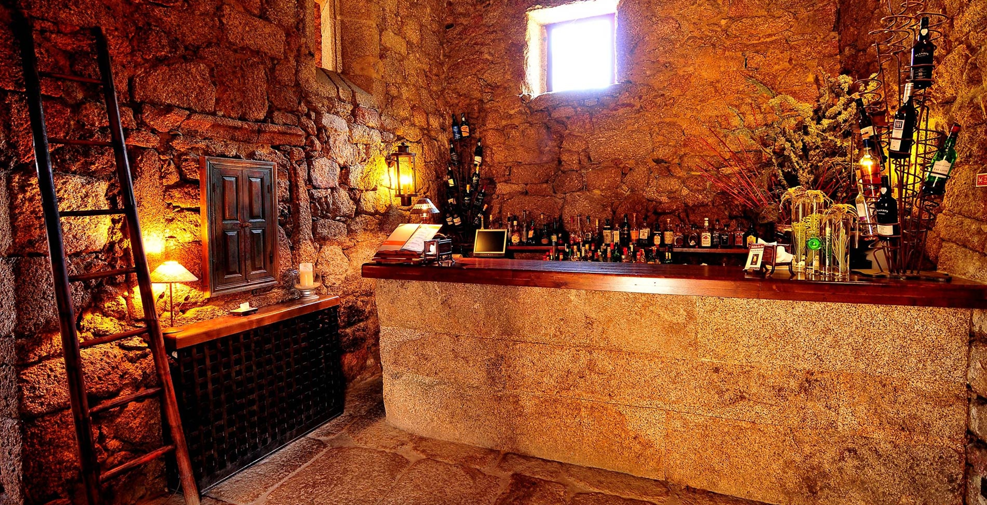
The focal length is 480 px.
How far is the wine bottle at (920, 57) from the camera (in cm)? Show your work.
Edge pixels: (925, 16), (920, 89)
Physical size ~ 29.9 cm
Apparent size = sqrt((925 - 920)**2 + (89 - 16)**2) = 73 px
Distance from the camera = focal length * physical size / apparent size = 480 * 29.9 / 73 = 196.6 cm
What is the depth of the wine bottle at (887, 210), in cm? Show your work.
Edge pixels: (883, 175), (890, 238)
Physical size ~ 27.7 cm
Apparent size = sqrt((890 - 883)**2 + (238 - 175)**2) = 63 px
Distance from the camera = focal length * physical size / apparent size = 480 * 27.7 / 63 = 211.0 cm
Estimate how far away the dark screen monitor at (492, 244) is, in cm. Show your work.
Edge pixels: (474, 243), (506, 243)
Physical size ~ 31.3 cm
Apparent size = 506 - 474 = 32 px
Distance from the camera = focal length * physical size / apparent size = 480 * 31.3 / 32 = 469.5 cm
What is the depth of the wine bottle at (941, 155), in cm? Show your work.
Edge pixels: (956, 123), (930, 195)
Physical size ~ 33.5 cm
Apparent size = sqrt((956 - 930)**2 + (195 - 123)**2) = 77 px
Distance from the camera = focal length * physical size / apparent size = 480 * 33.5 / 77 = 208.8 cm
